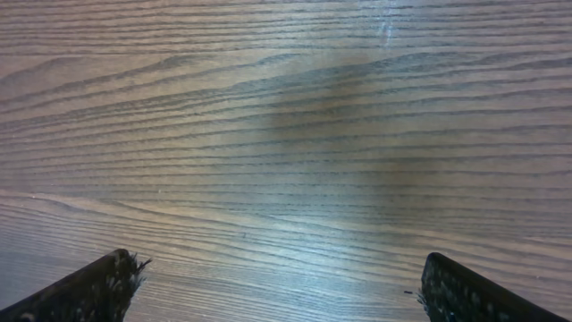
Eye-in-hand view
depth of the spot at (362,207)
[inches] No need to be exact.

8

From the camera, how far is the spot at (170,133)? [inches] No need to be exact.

9

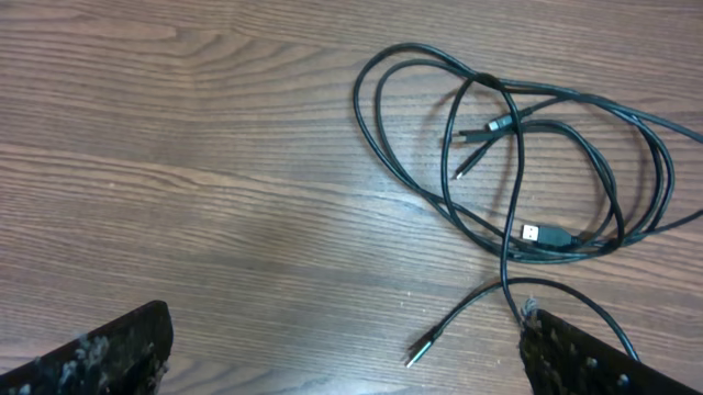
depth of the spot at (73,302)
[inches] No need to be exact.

12

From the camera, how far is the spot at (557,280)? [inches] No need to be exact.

12

